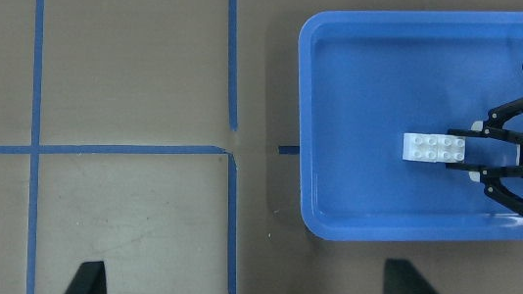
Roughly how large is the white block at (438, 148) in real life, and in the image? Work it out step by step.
True span ≈ 6.8 cm
Endpoints: (404, 147), (464, 149)
Apparent span = √((464 − 404)² + (149 − 147)²) = 60 px
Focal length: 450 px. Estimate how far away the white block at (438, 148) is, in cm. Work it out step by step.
Depth = focal length × true span ÷ apparent span = 450 × 6.8 ÷ 60 = 51.0 cm
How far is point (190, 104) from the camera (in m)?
0.552
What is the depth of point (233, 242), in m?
0.540
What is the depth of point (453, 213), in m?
0.540
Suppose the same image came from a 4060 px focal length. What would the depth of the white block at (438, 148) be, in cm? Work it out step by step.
Depth = focal length × true span ÷ apparent span = 4060 × 6.8 ÷ 60 = 460.1 cm
